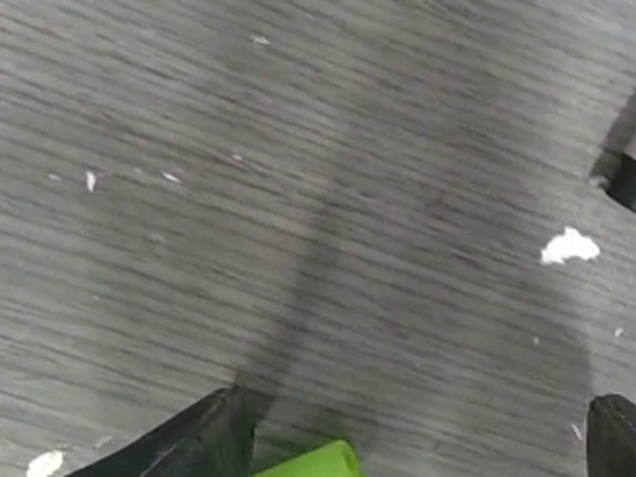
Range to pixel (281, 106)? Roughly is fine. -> Estimated at 14 centimetres.
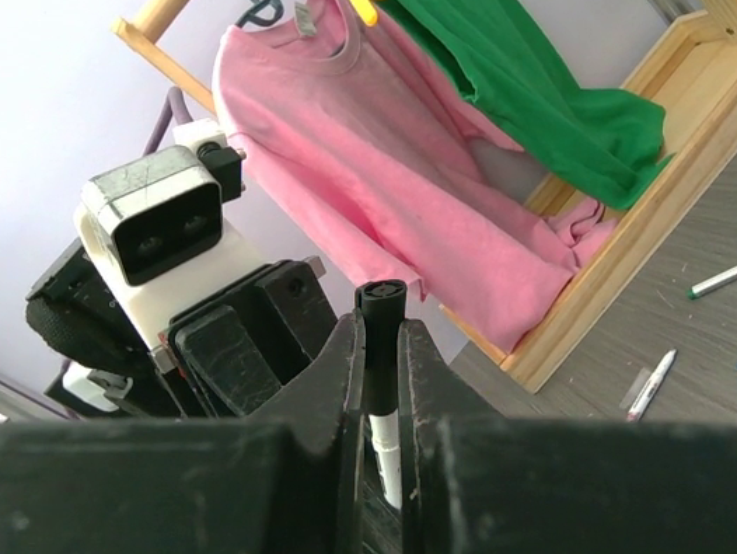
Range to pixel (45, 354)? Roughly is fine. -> Estimated at 76 centimetres.
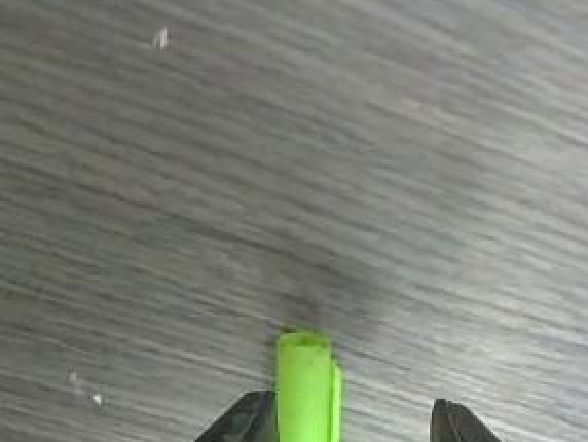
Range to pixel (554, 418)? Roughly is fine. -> Estimated at 18 centimetres.
